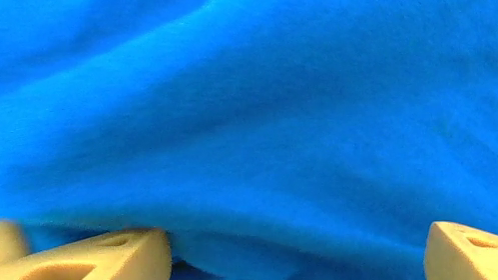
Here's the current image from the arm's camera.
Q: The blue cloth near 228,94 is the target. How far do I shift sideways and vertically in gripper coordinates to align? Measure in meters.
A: The in-plane displacement from the gripper axis to the blue cloth near 228,94 amounts to 0.015 m to the left and 0.035 m up.
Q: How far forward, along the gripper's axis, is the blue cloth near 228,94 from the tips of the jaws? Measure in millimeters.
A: Counting only the direction the gripper points, the blue cloth near 228,94 is ahead of the jaw tips by 8 mm.
